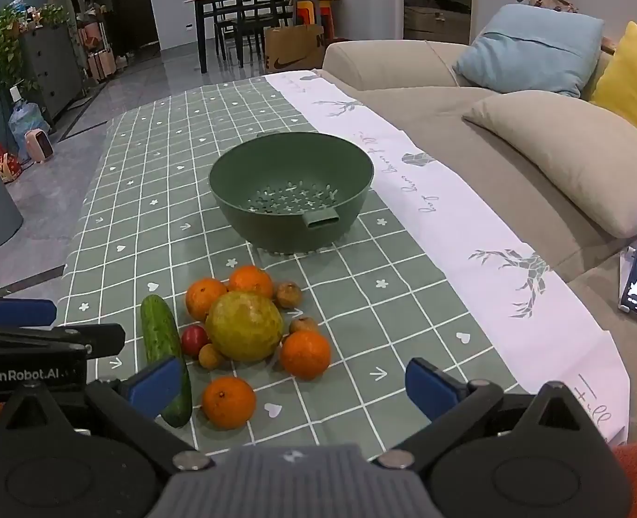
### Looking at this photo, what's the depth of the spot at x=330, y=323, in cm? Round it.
34 cm from the camera.

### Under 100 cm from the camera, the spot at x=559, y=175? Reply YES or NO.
YES

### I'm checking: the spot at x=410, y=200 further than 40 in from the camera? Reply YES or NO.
NO

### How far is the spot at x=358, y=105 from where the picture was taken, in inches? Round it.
Estimated at 30 in.

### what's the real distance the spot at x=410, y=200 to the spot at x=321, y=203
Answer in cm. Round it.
approx 13 cm

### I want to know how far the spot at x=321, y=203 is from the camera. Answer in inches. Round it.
I'd say 19 in.

